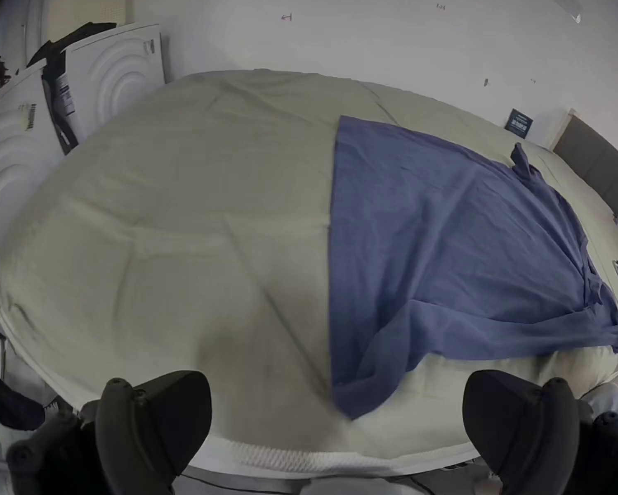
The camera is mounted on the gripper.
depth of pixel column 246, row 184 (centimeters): 27.5
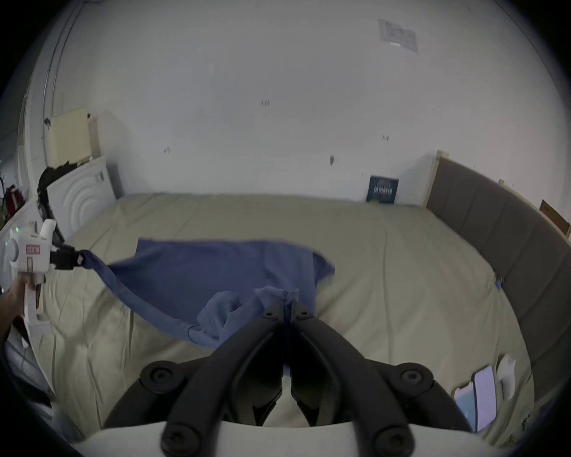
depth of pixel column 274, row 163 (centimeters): 87.8
